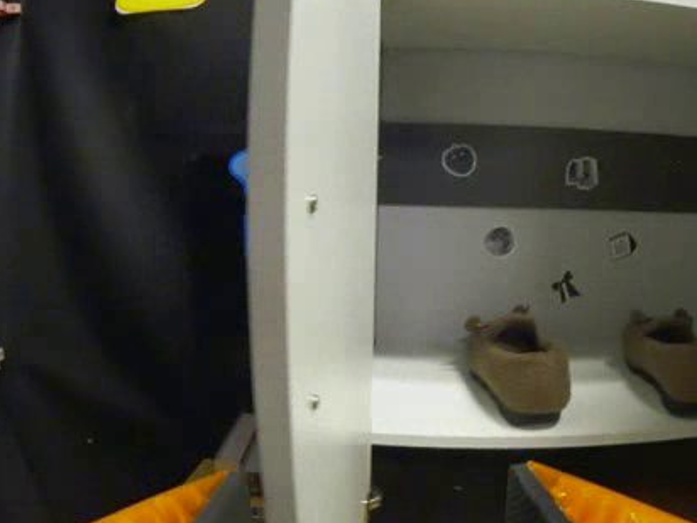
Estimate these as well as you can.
Camera distance of the spot at pixel <159, 307>?
93.3 cm.
Which one is less deep in the scene, the spot at pixel <234, 38> or the spot at pixel <559, 346>?
The spot at pixel <559, 346>.
The spot at pixel <54, 38> is how far from the camera?
80.7 cm.
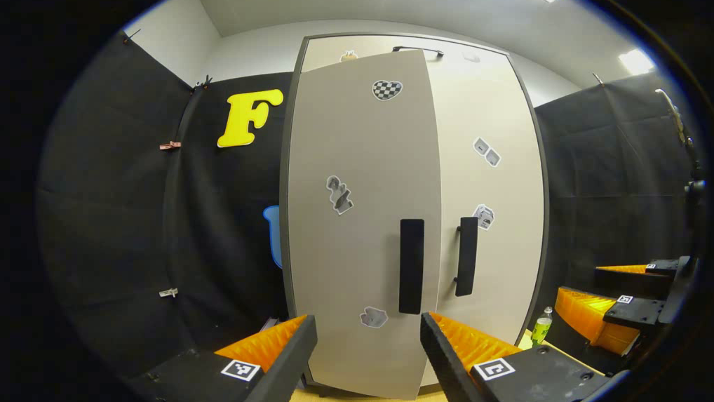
Camera distance of the spot at pixel <271, 344>?
9.4 cm.
Which one is less deep in the scene, the spot at pixel <524, 87> or the green bottle located at <539, 327>?
The spot at pixel <524, 87>.
The spot at pixel <207, 110> is how far from the camera?
80.7 cm.
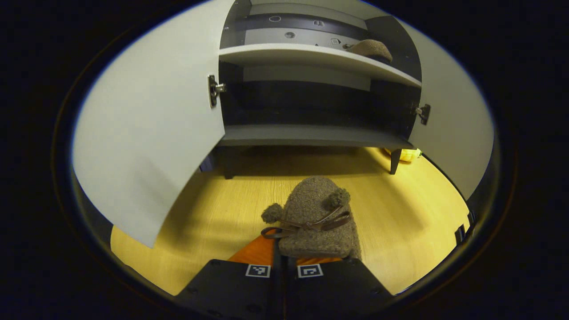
Camera distance of the white shelf located at <311, 55>?
23.2 cm.
Which one is less deep in the scene, the spot at pixel <315, 230> or the wooden floor located at <222, 209>?
The spot at pixel <315, 230>.
The shoe cabinet located at <311, 135> is how far from the camera?
26.8 cm.
